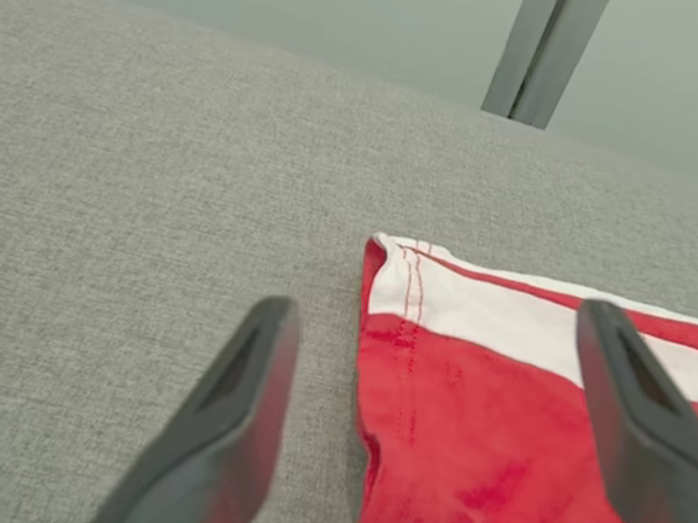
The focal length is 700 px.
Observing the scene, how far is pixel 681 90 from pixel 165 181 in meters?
0.620

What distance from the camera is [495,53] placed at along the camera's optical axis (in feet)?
2.281

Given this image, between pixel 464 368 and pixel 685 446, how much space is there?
15.0 cm

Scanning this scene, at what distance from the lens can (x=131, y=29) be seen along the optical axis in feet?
1.262

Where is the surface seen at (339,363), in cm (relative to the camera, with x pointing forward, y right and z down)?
(22.3, -0.3, 3.3)

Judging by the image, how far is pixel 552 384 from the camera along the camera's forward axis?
0.731 ft

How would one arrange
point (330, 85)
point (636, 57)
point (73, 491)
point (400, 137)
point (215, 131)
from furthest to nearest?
point (636, 57)
point (330, 85)
point (400, 137)
point (215, 131)
point (73, 491)

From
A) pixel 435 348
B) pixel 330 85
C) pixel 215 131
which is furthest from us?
pixel 330 85

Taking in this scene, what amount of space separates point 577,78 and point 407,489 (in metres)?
0.635

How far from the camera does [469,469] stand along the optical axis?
0.632 ft

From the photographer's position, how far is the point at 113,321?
0.216 meters

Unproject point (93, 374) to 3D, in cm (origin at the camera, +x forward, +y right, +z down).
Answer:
(20.0, -7.1, 3.2)

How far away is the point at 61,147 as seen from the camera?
0.275 meters

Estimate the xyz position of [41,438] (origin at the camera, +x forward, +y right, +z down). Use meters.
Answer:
(0.183, -0.079, 0.046)

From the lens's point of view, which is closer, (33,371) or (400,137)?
(33,371)

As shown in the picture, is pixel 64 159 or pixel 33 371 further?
pixel 64 159

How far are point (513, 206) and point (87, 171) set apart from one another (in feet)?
0.609

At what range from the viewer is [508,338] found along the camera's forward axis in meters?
0.233

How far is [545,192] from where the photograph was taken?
0.347m

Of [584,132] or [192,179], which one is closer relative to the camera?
[192,179]

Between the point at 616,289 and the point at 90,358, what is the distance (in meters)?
0.209

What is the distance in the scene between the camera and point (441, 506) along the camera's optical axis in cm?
17.0
